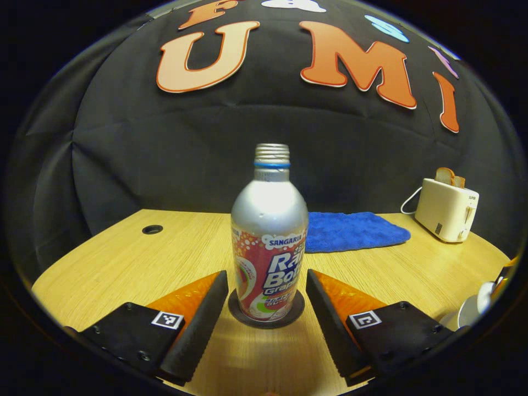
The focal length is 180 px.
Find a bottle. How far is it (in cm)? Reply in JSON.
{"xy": [269, 248], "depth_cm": 11.1}
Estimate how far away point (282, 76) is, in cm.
30.5
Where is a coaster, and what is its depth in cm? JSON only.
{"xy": [267, 323], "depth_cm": 14.8}
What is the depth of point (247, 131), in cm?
36.9
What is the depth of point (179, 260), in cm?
26.2
